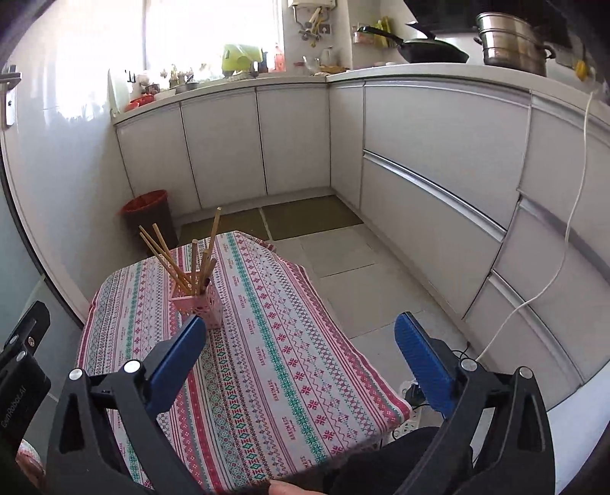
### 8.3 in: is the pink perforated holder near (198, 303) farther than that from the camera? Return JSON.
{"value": true}

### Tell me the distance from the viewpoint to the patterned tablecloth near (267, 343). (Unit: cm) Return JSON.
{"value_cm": 40.8}

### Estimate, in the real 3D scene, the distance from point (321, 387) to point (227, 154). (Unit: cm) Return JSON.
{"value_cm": 120.1}

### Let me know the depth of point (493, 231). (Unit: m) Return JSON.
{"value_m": 0.430}

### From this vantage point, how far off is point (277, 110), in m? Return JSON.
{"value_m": 1.093}

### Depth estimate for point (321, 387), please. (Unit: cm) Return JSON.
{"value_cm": 33.3}

